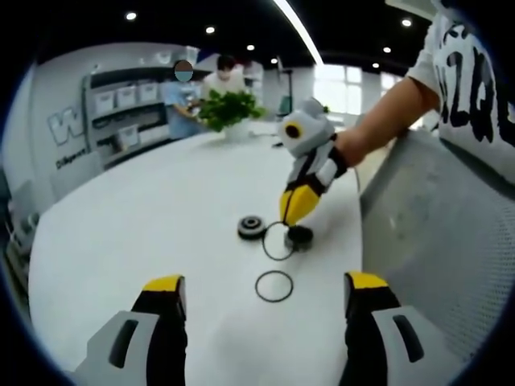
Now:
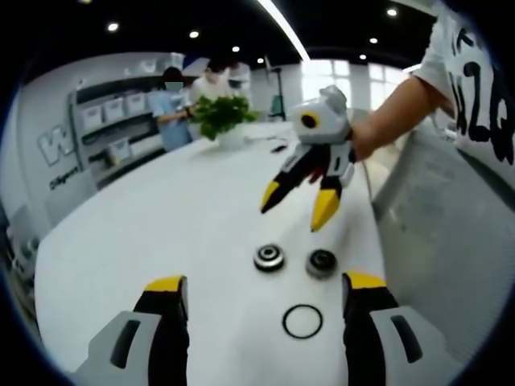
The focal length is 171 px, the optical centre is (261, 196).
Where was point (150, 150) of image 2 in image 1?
[158, 139]
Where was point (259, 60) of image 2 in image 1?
[273, 61]
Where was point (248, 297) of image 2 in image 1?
[227, 260]
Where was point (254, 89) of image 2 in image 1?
[265, 88]
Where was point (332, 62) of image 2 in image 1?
[345, 68]
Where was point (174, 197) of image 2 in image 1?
[176, 178]
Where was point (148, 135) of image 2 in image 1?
[157, 124]
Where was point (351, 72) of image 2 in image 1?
[363, 80]
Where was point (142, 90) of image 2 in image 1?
[155, 80]
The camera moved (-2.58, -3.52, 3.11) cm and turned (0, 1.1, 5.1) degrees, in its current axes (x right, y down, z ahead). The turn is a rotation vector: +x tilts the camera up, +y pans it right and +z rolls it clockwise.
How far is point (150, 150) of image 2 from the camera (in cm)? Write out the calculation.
In image 1: (158, 139)
Lens distortion: too large to triangulate
Estimated depth ≈ 201.8 cm
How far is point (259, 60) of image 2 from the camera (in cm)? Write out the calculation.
In image 1: (273, 61)
Lens distortion: too large to triangulate
Estimated depth ≈ 379.3 cm
